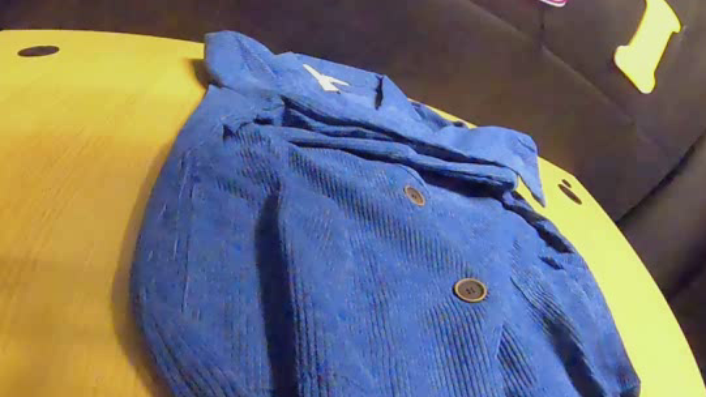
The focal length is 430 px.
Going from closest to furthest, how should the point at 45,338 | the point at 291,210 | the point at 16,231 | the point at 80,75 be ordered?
the point at 45,338
the point at 16,231
the point at 291,210
the point at 80,75

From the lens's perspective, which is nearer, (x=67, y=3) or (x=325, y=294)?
(x=325, y=294)

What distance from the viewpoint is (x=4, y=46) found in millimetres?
387

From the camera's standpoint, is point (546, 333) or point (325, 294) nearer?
point (325, 294)

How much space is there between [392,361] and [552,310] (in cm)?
15.1

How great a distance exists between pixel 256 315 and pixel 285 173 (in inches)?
4.99

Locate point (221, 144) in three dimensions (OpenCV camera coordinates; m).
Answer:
(-0.090, -0.046, 0.284)

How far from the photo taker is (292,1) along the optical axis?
0.565 metres

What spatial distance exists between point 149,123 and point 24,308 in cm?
20.8

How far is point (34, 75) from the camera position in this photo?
0.325m

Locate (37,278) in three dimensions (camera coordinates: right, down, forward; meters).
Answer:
(-0.141, 0.034, 0.145)

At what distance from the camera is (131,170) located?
239 millimetres

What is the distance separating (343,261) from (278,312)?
0.056 metres

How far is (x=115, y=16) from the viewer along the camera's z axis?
0.510 meters

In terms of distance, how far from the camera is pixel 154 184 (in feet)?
0.726

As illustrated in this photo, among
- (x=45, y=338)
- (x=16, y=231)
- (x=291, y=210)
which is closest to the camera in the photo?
(x=45, y=338)

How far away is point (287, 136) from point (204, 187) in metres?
0.106

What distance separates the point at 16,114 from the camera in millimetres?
253

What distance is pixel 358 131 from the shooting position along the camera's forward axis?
372 millimetres

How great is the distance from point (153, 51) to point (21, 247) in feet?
1.342

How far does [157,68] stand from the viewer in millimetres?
414

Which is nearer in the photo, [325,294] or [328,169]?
[325,294]

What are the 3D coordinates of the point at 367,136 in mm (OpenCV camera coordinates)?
(15, -63, 373)
